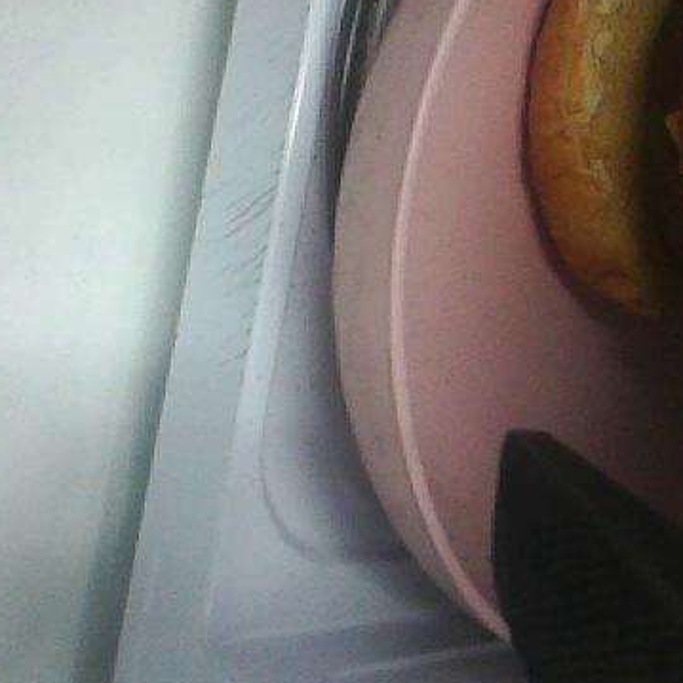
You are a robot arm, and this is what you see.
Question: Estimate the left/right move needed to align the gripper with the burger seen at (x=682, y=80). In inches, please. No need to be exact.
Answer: right 4 inches

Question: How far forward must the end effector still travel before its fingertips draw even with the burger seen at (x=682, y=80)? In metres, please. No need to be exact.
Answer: 0.11 metres

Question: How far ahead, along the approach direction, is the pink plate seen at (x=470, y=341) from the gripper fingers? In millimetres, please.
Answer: 105 millimetres

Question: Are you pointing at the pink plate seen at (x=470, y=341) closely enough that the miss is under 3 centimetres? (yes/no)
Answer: no

